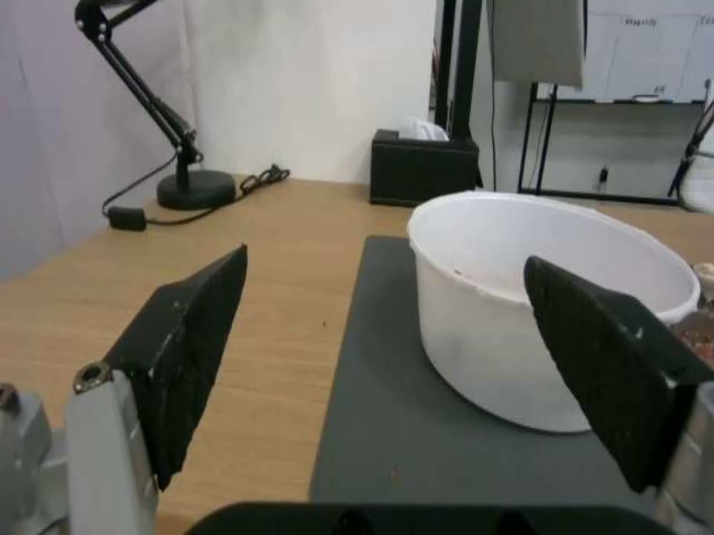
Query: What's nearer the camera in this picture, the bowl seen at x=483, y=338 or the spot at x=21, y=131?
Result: bowl seen at x=483, y=338
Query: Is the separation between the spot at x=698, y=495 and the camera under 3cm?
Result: no
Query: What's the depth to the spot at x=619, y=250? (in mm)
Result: 351
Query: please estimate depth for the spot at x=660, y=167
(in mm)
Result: 2713
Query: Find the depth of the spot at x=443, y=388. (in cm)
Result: 32.1
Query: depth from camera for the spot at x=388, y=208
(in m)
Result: 0.699
